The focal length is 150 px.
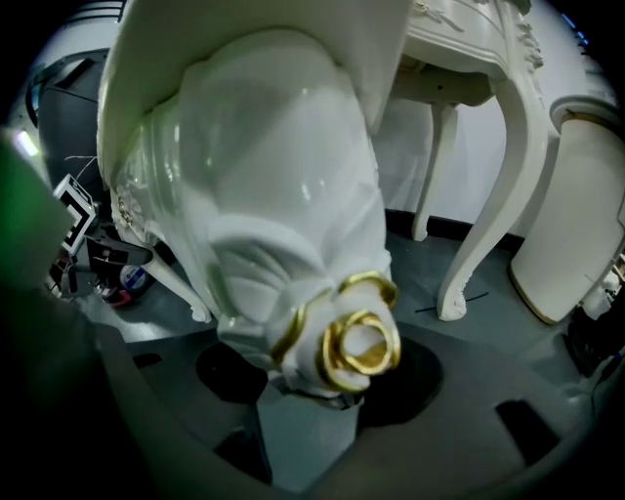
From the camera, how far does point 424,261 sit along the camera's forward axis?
0.41 meters

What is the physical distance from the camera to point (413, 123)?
325 mm

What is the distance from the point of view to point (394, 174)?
444mm

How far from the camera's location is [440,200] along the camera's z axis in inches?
13.93

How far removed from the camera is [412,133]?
1.129 feet

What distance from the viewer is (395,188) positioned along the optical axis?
0.47 m

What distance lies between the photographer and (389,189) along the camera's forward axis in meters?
0.48

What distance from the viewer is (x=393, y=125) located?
352 millimetres
